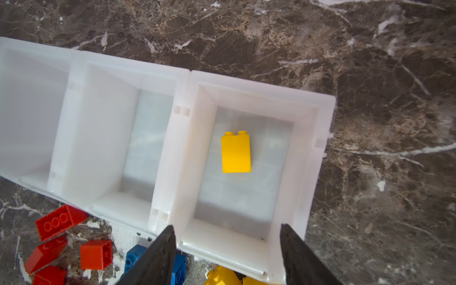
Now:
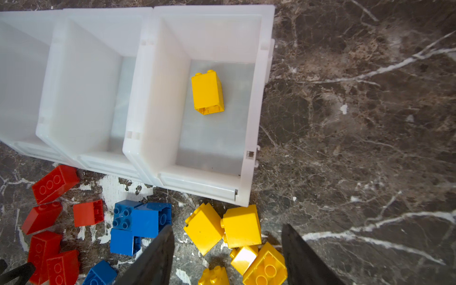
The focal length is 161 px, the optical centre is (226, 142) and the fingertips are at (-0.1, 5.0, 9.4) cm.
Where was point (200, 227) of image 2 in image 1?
out of view
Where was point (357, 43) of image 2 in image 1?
[404, 115]
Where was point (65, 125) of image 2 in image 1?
[79, 178]
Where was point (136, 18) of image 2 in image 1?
[169, 78]
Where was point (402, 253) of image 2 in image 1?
out of view
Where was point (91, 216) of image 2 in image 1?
[99, 262]
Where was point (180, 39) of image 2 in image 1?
[213, 96]
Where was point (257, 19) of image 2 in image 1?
[313, 107]
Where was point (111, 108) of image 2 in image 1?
[125, 145]
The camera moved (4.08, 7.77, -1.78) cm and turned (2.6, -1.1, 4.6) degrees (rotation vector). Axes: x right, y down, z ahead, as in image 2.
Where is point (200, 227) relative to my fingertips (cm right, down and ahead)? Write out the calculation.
Match in image 1: out of view, so can't triangulate
Estimated depth ≈ 19.1 cm
Right of the camera ≈ -3.1 cm
Down from the camera ≈ 9.4 cm
Offset = (right, down, depth) - fingertips = (-3.1, 9.4, 19.1) - (-0.1, 5.0, 9.4) = (-3.0, 4.4, 9.7) cm
Between the fingers? no
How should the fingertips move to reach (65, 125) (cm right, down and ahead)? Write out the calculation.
Match in image 1: (79, 178)
Lens distortion: small
Without the rotation = (79, 178) rotated by (-2.6, 1.1, -4.6) degrees = (86, 197)
Shift in y = 197 - 125 = 72 px
Pixels from centre = 197 - 142 = 55 px
Depth = (focal length × move down - pixels from centre × move ahead) / shift = (161 × 7.77 - 55 × (-1.78)) / 72 = (1250.97 - (-97.9)) / 72 = 1348.87 / 72 = 18.7 cm
Right of the camera = (x - centre x) × depth / focal length = (65 - 226) × 18.7 / 161 = -18.7 cm
Down from the camera = (y - centre y) × depth / focal length = (125 - 142) × 18.7 / 161 = -2.0 cm
Offset = (right, down, depth) - fingertips = (-18.7, -2.0, 18.7) - (-0.1, 5.0, 9.4) = (-18.6, -7.0, 9.3) cm
Between the fingers? no
